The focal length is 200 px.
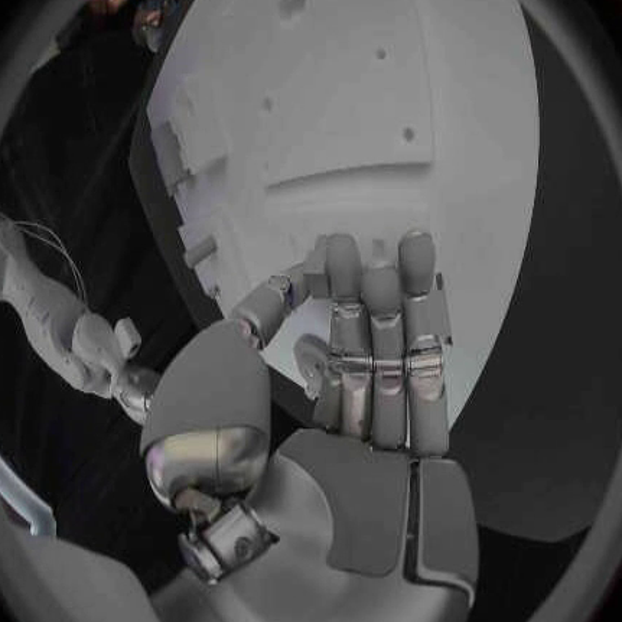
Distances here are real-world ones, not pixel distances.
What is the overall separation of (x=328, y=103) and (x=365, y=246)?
66mm

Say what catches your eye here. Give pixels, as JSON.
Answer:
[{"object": "board", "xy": [390, 104]}]

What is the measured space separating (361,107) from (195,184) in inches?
8.01

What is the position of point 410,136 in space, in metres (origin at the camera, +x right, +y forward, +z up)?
(0.045, 0.069, 0.063)

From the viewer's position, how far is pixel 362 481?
0.202 ft

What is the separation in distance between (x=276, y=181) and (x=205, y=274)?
196 millimetres

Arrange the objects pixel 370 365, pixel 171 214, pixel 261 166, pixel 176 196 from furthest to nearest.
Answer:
1. pixel 171 214
2. pixel 176 196
3. pixel 261 166
4. pixel 370 365

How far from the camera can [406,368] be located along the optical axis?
0.081 m

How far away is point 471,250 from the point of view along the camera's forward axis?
0.082 m

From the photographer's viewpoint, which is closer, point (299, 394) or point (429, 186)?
point (429, 186)

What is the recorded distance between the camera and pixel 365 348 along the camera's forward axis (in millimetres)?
93

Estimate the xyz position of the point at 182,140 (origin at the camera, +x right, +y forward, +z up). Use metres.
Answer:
(-0.133, 0.152, 0.146)

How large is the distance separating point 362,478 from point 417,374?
0.042 m

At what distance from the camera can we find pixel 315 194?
12.0cm

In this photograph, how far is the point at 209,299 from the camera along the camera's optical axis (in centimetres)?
37.4

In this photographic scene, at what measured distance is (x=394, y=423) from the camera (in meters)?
0.082

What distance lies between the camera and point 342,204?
10.6 cm

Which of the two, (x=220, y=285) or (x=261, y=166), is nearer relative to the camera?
(x=261, y=166)
